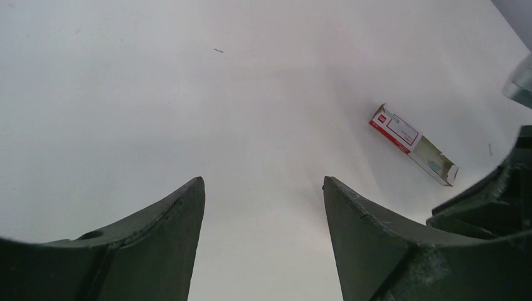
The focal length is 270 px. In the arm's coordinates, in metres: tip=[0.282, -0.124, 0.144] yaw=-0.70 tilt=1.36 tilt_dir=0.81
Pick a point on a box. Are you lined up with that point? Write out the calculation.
Box: pixel (390, 125)
Going straight down, the gripper lands at: (229, 229)
Gap right in the image: about 0.205 m
Gap up in the image: about 0.144 m
Image right, in the arm's axes = (cos(yaw), sin(yaw)) = (cos(-0.70), sin(-0.70)) = (0.765, -0.644)
Image up, in the arm's axes = (-sin(yaw), cos(yaw)) = (0.644, 0.765)
Move = gap right * image right + gap up * image up = 0.205 * (0.765, -0.644) + 0.144 * (0.644, 0.765) = (0.250, -0.022) m
Goal = tip + move = (0.282, -0.124) + (0.250, -0.022) = (0.532, -0.146) m
Length of the move = sqrt(0.250^2 + (-0.022)^2) = 0.251 m
Lined up (within 0.02 m)? 0.251 >= 0.02, so no
